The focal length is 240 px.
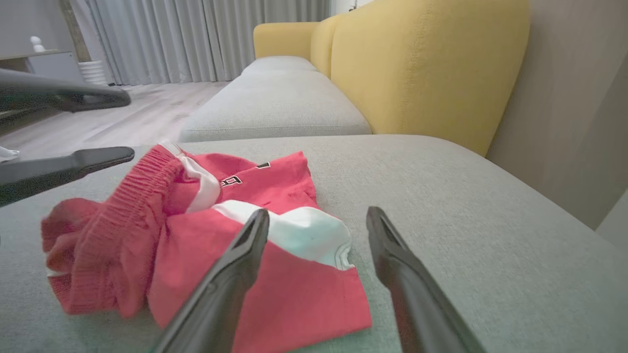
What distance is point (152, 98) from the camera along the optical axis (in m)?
2.569

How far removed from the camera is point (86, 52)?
260.8 cm

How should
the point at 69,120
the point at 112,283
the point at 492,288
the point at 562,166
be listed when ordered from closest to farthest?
the point at 112,283 < the point at 492,288 < the point at 562,166 < the point at 69,120

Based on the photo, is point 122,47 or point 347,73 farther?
point 122,47

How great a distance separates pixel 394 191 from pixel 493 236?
11.1 cm

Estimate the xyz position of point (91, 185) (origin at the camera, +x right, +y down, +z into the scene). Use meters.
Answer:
(-0.283, 0.011, 0.300)

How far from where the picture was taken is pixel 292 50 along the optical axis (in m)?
2.705

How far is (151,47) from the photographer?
3224 millimetres

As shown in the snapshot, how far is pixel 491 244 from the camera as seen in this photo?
0.233 metres

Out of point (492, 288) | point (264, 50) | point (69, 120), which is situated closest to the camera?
point (492, 288)

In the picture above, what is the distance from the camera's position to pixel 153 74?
335.7 cm

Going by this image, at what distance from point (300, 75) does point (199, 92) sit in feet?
6.494

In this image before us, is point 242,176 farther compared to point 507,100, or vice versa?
point 507,100

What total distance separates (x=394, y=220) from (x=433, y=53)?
479mm

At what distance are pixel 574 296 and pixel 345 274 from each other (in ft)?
0.647

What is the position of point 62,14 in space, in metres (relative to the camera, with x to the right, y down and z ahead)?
(-2.695, -1.744, 2.546)

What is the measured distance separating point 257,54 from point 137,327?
3110mm

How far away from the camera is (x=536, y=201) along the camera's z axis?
1.014 ft

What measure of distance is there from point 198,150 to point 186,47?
362.4 cm

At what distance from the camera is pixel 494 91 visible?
1.984ft

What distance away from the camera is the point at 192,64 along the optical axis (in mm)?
3369

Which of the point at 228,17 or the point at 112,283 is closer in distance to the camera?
the point at 112,283

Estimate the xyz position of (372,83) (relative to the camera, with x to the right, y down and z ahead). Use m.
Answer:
(0.183, -0.290, 0.785)
